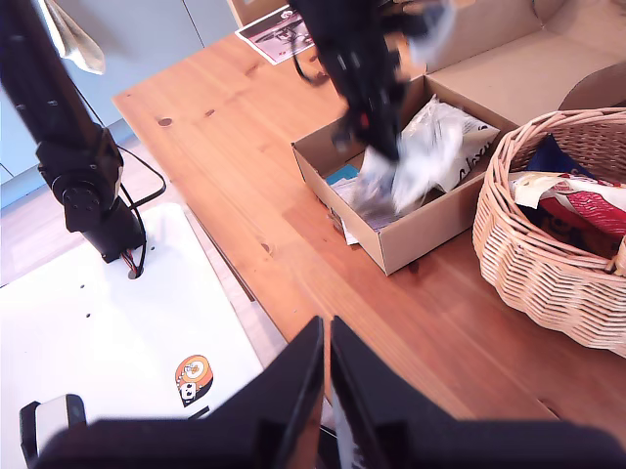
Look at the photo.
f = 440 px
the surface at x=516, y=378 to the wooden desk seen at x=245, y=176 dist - 43 centimetres
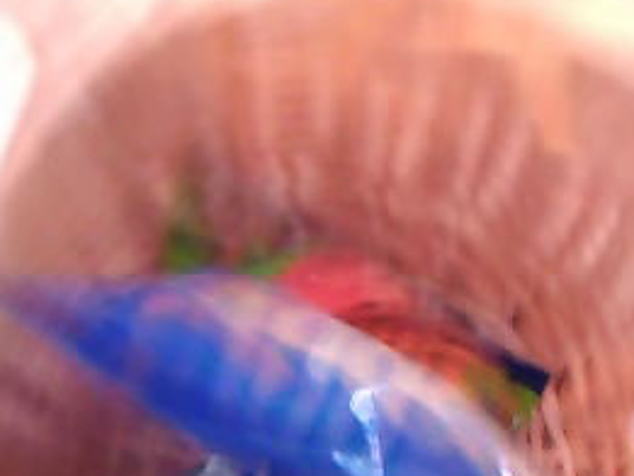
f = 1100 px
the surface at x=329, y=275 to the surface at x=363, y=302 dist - 1 centimetre
